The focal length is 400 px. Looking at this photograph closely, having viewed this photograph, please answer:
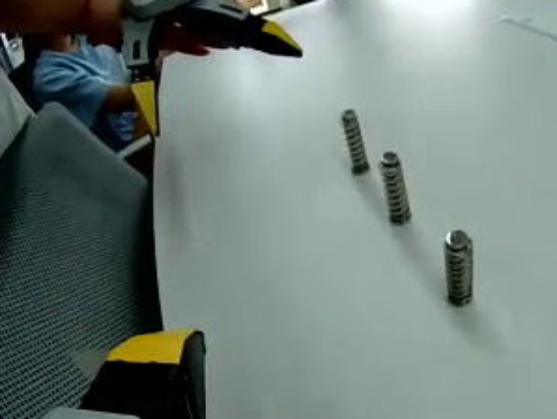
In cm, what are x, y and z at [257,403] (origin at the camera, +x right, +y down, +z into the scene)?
(-2.1, 11.5, 22.1)

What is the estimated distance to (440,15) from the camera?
57.5 centimetres

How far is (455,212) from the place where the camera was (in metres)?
0.272

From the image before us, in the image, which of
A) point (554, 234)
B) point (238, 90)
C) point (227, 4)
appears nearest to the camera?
point (554, 234)

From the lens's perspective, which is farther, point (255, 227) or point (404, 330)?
point (255, 227)

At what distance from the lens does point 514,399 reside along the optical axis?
16.7cm

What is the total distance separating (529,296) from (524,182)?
10.9 cm

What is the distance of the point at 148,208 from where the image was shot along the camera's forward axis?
424 millimetres

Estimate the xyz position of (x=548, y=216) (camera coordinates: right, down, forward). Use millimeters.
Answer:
(190, 10, 236)

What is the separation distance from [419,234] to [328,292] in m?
0.078

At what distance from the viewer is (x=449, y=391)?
186 mm

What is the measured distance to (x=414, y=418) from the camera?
183 millimetres

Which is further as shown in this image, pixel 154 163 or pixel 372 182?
pixel 154 163

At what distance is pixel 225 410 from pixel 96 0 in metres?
0.397

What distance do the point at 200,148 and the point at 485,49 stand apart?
0.390 meters

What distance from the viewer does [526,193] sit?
0.259m

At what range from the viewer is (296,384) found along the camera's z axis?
0.729 feet
